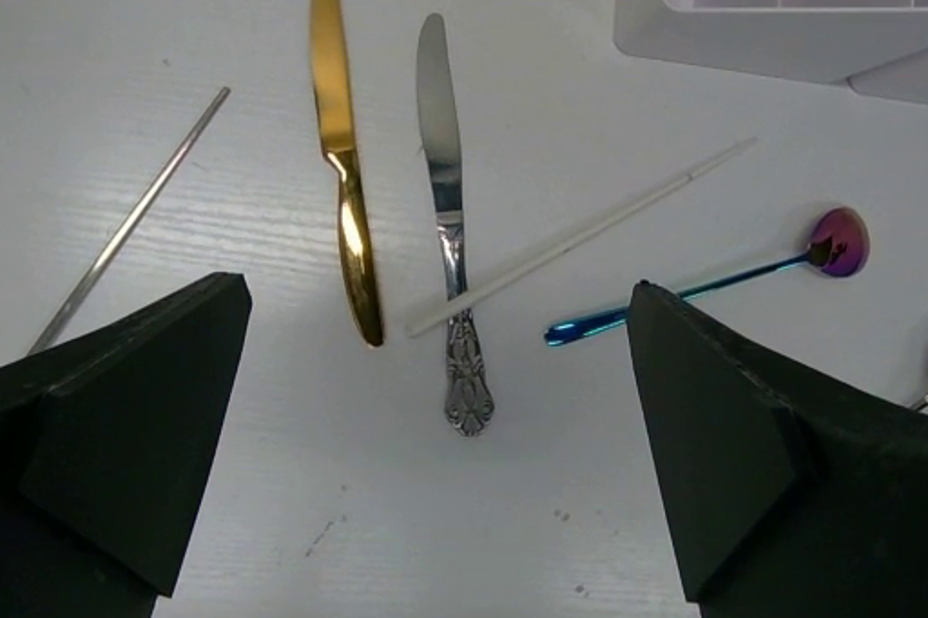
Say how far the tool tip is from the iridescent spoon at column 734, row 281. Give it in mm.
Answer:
304 millimeters
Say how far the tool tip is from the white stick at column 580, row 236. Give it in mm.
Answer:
256 millimeters
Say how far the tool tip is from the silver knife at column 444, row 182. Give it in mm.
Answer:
241 millimeters
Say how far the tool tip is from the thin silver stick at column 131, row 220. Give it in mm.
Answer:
268 millimeters
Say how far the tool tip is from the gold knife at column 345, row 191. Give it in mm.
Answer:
236 millimeters
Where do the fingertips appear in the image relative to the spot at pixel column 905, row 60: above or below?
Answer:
below
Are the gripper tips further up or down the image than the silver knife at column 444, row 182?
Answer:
down
